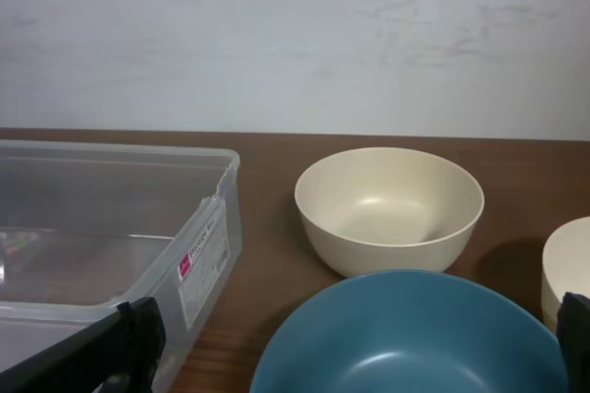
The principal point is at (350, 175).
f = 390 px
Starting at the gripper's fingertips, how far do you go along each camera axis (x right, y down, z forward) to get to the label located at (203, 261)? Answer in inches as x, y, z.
[-4.3, 1.1, 7.6]
